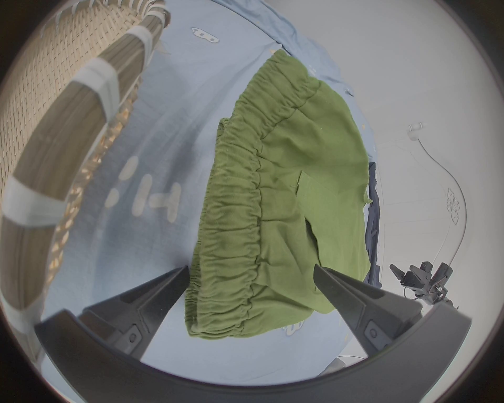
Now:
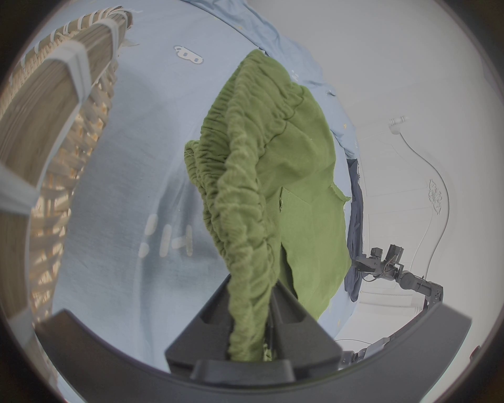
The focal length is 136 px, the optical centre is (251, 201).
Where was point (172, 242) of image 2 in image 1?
[150, 199]
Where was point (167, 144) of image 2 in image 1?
[170, 95]
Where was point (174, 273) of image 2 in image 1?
[147, 241]
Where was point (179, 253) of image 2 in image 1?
[157, 215]
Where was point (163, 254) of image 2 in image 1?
[136, 212]
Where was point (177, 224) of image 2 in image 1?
[160, 176]
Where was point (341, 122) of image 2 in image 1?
[359, 122]
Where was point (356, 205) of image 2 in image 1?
[373, 210]
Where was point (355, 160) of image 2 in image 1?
[373, 164]
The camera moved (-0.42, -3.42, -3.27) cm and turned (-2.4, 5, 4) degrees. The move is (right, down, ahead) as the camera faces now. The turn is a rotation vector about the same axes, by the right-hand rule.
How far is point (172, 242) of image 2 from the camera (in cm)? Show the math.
Same point in image 1: (150, 199)
Lens distortion: too large to triangulate
Estimated depth ≈ 10.1 cm
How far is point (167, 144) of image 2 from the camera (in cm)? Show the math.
Same point in image 1: (170, 95)
Lens distortion: too large to triangulate
Estimated depth ≈ 10.7 cm
